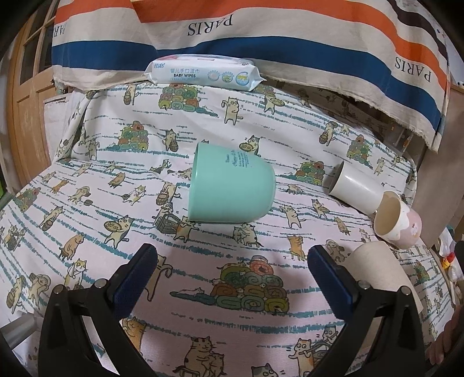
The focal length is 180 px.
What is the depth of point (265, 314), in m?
0.133
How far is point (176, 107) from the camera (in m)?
0.284
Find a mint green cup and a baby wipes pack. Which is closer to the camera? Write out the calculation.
Mint green cup: pixel (232, 185), depth ≈ 17.2 cm
Baby wipes pack: pixel (216, 71), depth ≈ 25.1 cm
Depths: 17.2 < 25.1
Closer to the camera: mint green cup
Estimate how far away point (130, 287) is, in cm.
6.8
